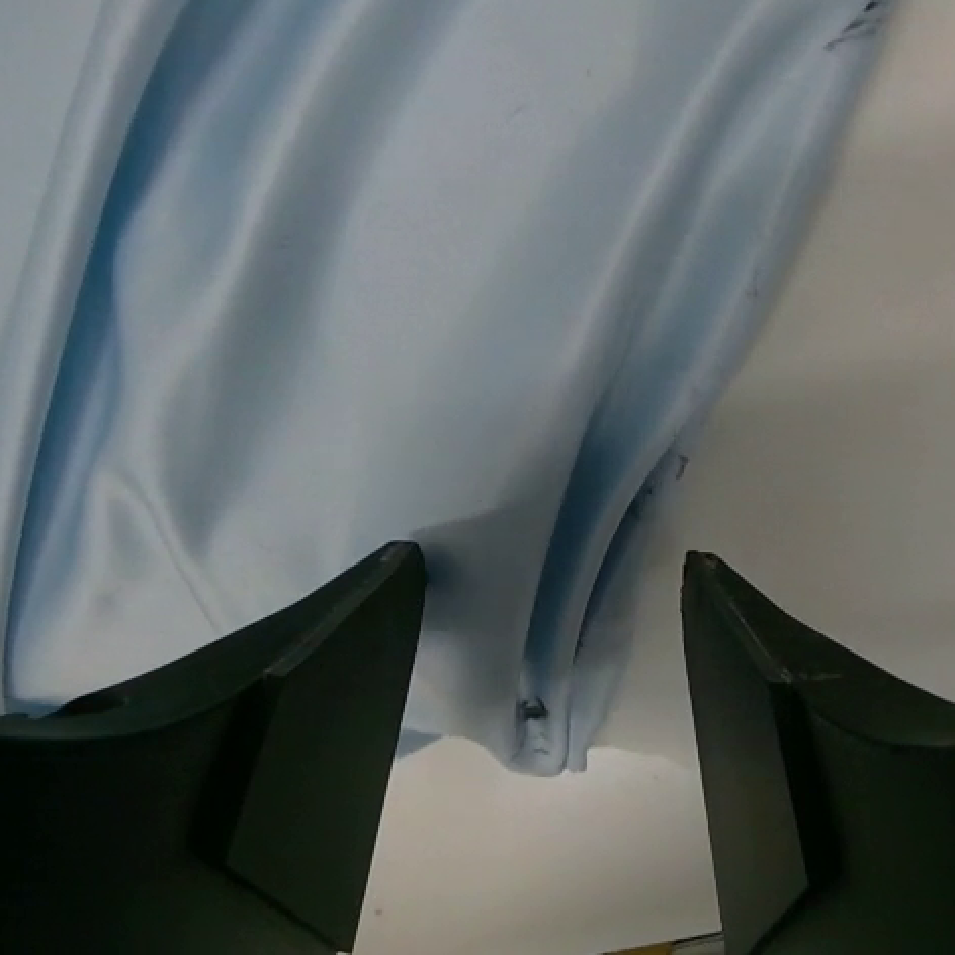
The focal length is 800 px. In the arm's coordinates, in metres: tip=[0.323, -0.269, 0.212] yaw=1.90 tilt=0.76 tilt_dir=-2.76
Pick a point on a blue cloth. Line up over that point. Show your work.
Blue cloth: pixel (320, 272)
Going straight down, the gripper lands at: (554, 546)
Error right in the picture: about -0.045 m
Error up in the picture: about 0.054 m
Picture right, in the arm's axes = (cos(yaw), sin(yaw)) = (cos(1.90), sin(1.90)) = (-0.323, 0.946)
Picture up, in the arm's axes = (-sin(yaw), cos(yaw)) = (-0.946, -0.323)
Move = error right * picture right + error up * picture up = -0.045 * (-0.323, 0.946) + 0.054 * (-0.946, -0.323) = (-0.037, -0.060) m
Goal = tip + move = (0.323, -0.269) + (-0.037, -0.060) = (0.286, -0.329) m
Length of the move = sqrt((-0.037)^2 + (-0.060)^2) = 0.070 m
Already lined up (within 0.02 m)? 0.070 >= 0.02, so no
